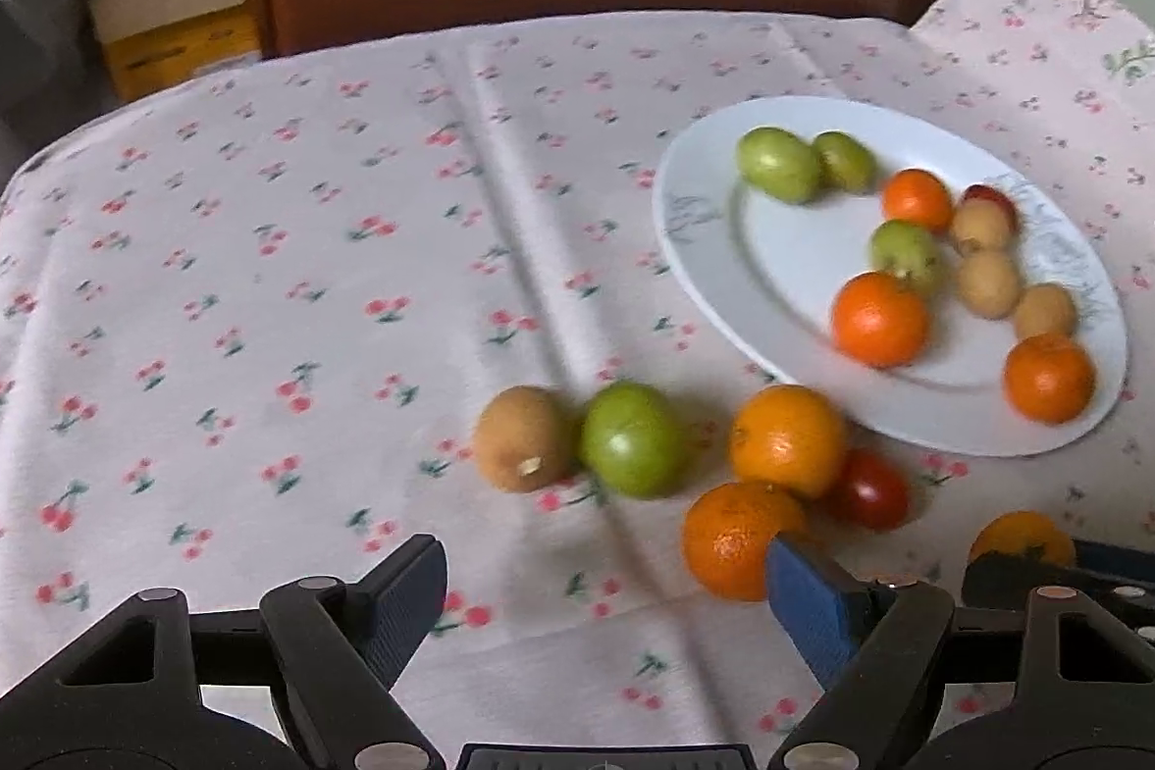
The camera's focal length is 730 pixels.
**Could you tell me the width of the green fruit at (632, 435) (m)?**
0.029

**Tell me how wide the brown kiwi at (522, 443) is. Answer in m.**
0.026

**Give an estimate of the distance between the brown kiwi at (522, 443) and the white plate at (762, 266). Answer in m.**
0.122

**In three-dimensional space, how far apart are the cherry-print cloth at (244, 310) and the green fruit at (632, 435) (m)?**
0.146

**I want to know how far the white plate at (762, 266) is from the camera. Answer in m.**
0.260

